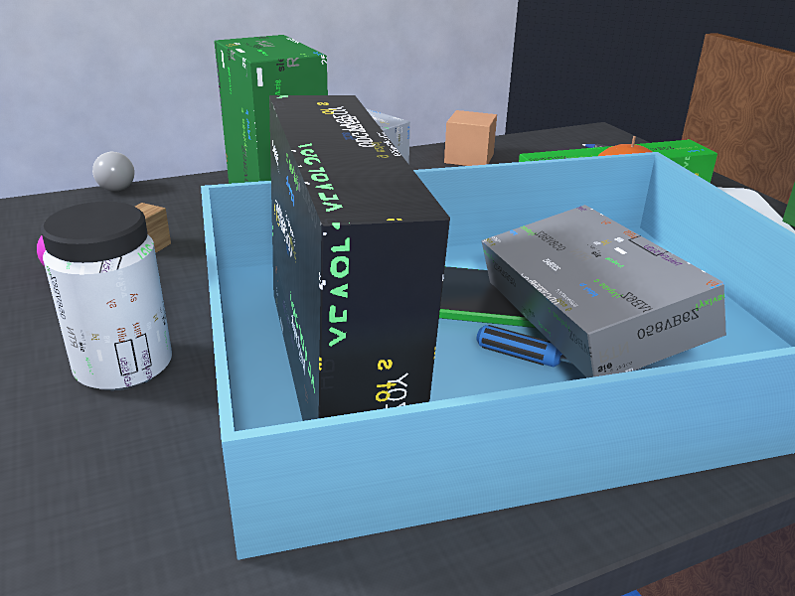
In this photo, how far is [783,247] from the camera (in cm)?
51.2

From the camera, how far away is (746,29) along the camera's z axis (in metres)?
3.229

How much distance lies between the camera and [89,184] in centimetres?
100.3

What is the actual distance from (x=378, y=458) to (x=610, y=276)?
20.5cm

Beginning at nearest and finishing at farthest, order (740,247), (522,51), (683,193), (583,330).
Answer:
(583,330), (740,247), (683,193), (522,51)

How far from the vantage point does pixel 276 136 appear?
455mm

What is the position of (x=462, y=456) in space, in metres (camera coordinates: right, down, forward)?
(0.032, 0.078, 0.355)

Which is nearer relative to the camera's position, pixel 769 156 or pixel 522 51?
pixel 769 156

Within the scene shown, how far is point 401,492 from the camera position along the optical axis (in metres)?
0.356

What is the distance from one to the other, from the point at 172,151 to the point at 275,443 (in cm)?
80.3

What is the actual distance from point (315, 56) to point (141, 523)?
1.237ft

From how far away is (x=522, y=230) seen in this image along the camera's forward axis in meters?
0.551

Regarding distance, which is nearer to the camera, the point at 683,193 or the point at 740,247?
the point at 740,247

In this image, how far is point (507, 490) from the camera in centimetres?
37.6

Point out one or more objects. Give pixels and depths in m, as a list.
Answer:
- screwdriver [520, 346]: 0.486 m

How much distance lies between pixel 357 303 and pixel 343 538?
122mm

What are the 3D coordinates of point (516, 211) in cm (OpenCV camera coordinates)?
(10.5, -7.7, 63.9)

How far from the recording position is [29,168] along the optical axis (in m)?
0.961
